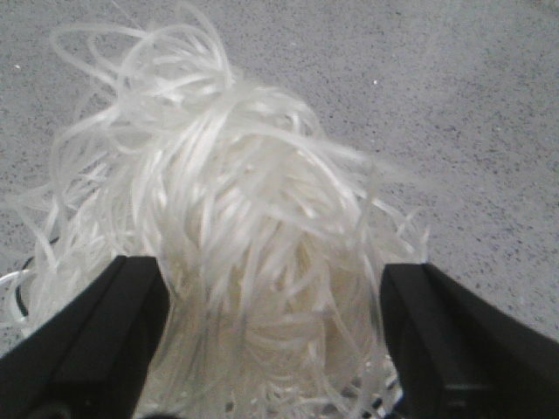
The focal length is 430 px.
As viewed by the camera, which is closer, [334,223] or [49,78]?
[334,223]

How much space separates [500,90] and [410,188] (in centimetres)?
14.4

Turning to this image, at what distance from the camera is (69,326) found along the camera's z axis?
0.265 ft

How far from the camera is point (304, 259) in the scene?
0.118 m

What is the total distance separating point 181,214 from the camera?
0.123 meters

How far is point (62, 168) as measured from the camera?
10.33 inches

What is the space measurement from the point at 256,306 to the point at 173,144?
54 millimetres

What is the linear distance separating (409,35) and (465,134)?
5.19 inches

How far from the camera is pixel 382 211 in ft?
0.895

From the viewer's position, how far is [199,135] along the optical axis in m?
0.129

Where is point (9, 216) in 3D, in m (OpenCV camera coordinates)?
(-0.153, 0.015, 0.244)

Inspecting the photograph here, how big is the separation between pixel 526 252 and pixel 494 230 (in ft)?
0.068

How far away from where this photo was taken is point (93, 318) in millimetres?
84

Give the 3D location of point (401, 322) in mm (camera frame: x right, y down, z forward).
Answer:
(27, 29, 95)

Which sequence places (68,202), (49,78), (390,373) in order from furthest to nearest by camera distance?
(49,78)
(68,202)
(390,373)

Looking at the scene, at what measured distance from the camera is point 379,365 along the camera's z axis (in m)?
0.133

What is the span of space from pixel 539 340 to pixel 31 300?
169mm

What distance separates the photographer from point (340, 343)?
0.124 meters

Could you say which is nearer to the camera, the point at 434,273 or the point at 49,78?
the point at 434,273

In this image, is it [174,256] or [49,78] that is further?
[49,78]

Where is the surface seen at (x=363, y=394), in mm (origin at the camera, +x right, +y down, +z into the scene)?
(26, 64, 135)

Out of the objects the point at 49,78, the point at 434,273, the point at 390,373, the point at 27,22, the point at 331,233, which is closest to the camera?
the point at 434,273

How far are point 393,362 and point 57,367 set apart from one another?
0.071 metres
